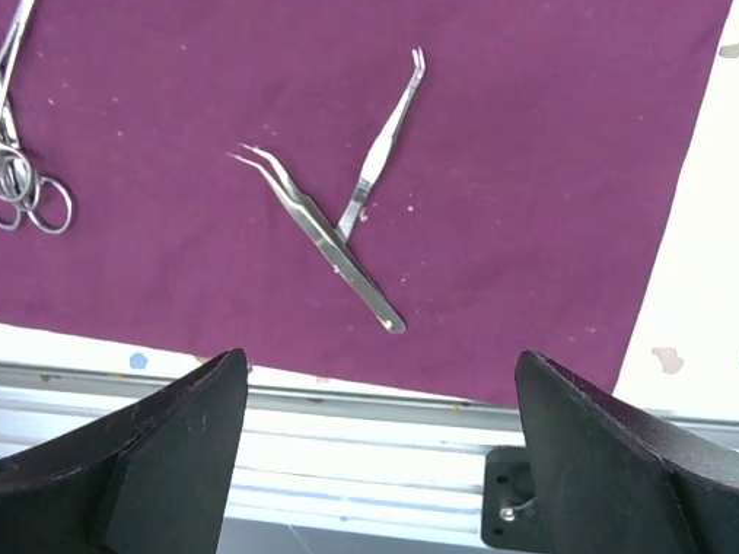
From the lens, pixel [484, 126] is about 10in away.
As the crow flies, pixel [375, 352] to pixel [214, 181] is 5in.
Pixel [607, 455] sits 3in from the camera.
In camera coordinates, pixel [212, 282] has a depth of 12in.
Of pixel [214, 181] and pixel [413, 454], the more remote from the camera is pixel [413, 454].
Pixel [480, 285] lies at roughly 11in from the camera.
